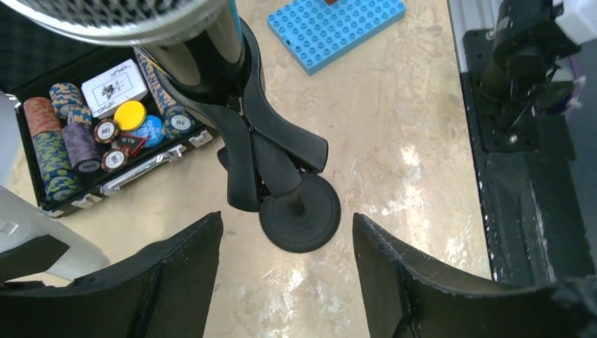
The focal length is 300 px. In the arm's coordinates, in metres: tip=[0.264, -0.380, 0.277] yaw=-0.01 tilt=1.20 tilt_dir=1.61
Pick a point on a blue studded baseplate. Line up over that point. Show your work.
Blue studded baseplate: at (317, 28)
Going straight down, the gripper lands at: (322, 260)
Gap right in the image ≈ 0.003 m
Gap up in the image ≈ 0.352 m
Image right, in the arm's axes = (cos(yaw), sin(yaw)) = (cos(-0.01), sin(-0.01)) = (1.000, -0.010)
Image up, in the arm's axes = (-sin(yaw), cos(yaw)) = (0.010, 1.000)
Move = gap right × image right + gap up × image up = 0.003 × (1.000, -0.010) + 0.352 × (0.010, 1.000) = (0.007, 0.352) m
New position = tip + move = (0.264, -0.380) + (0.007, 0.352) = (0.271, -0.028) m
Length of the move = √(0.007² + 0.352²) = 0.352 m
Lined up before the move (within 0.02 m)? 0.352 ≥ 0.02, so no
